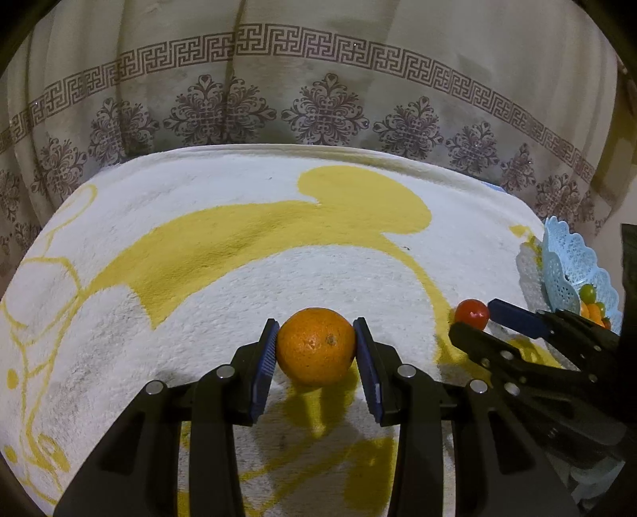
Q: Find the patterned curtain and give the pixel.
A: <319, 100>
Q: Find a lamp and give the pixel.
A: no lamp in view
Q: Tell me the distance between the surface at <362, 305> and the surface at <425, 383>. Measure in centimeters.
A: 9.7
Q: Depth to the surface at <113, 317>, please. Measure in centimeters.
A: 11.8
